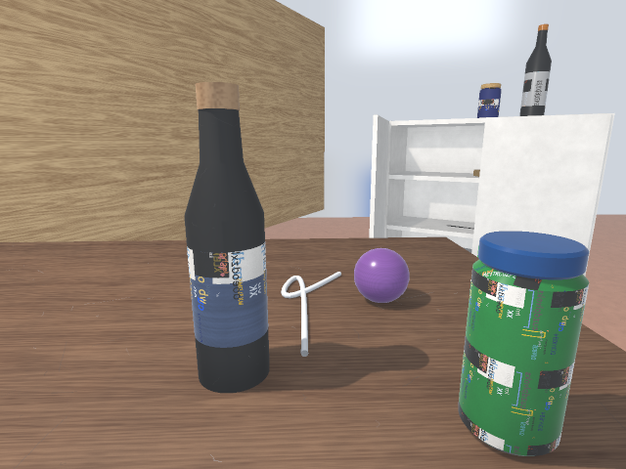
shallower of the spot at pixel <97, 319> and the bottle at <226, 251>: the bottle at <226, 251>
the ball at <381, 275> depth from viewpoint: 16.5 inches
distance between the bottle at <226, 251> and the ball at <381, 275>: 8.4 inches
